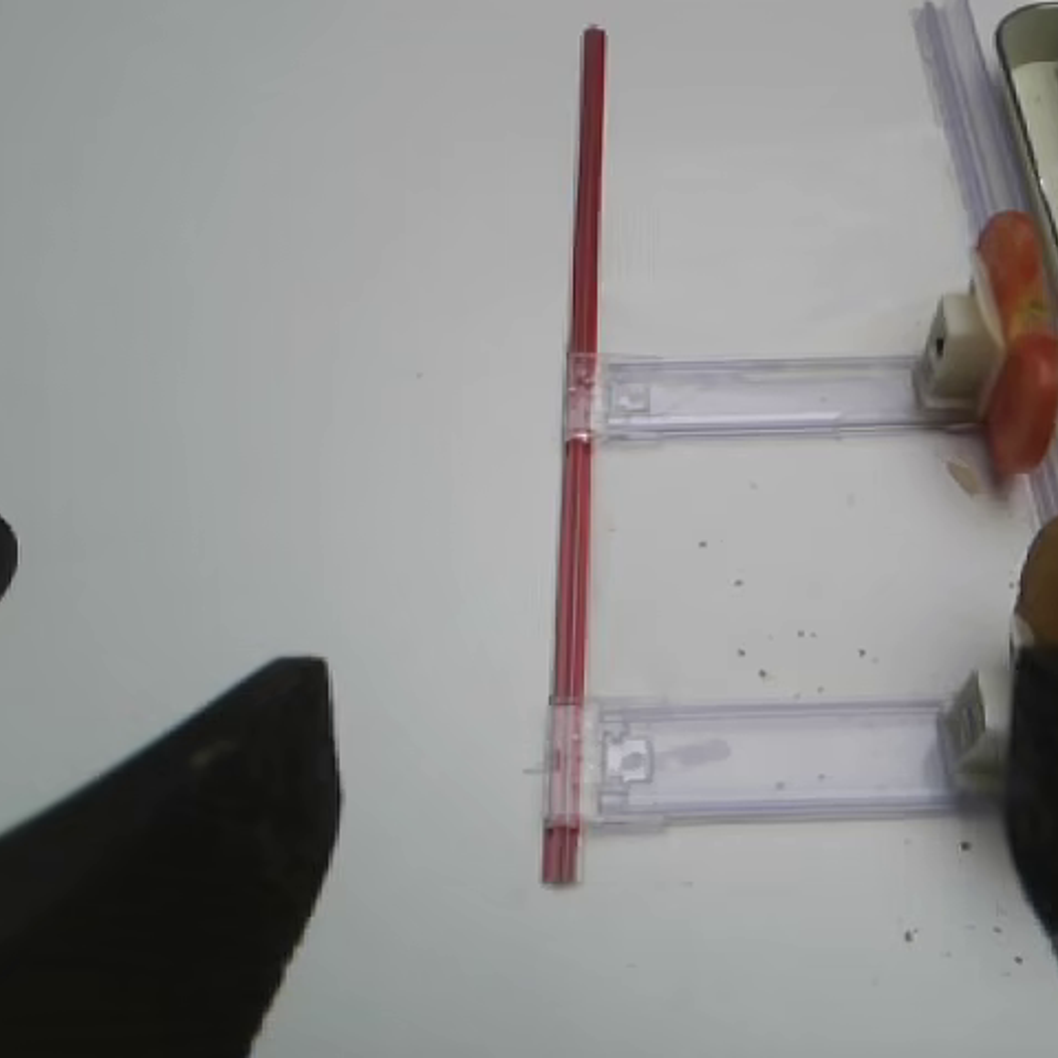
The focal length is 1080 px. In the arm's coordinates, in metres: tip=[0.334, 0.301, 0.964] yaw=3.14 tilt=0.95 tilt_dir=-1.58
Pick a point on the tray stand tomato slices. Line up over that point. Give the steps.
Tray stand tomato slices: at (1017, 340)
Spot straight below the gripper: (654, 997)
Offset right in the image ≈ 0.119 m
Offset up in the image ≈ 0.186 m
Image right, in the arm's axes = (cos(yaw), sin(yaw)) = (cos(3.14), sin(3.14)) = (-1.000, 0.002)
Image up, in the arm's axes = (-sin(yaw), cos(yaw)) = (-0.002, -1.000)
Move = offset right × image right + offset up × image up = 0.119 × (-1.000, 0.002) + 0.186 × (-0.002, -1.000) = (-0.119, -0.186) m
Goal = tip + move = (0.334, 0.301) + (-0.119, -0.186) = (0.215, 0.115) m
Length of the move = √((-0.119)² + (-0.186)²) = 0.221 m
Lined up before the move (within 0.02 m)? 0.221 ≥ 0.02, so no
